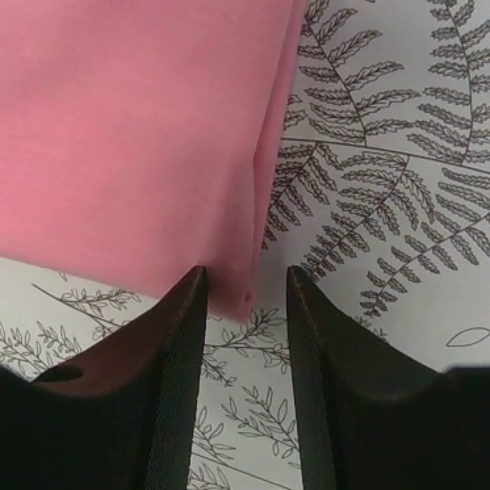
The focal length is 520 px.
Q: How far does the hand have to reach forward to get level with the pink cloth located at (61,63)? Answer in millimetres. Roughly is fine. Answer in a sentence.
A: The approach-axis offset between the TCP and the pink cloth is 38 mm.
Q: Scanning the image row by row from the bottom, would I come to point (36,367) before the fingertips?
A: Yes.
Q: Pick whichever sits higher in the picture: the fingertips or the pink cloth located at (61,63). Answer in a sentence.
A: In the picture, the pink cloth located at (61,63) appears higher than the fingertips.
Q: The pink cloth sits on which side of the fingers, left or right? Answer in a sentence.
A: To reach the pink cloth, the hand has to go left.
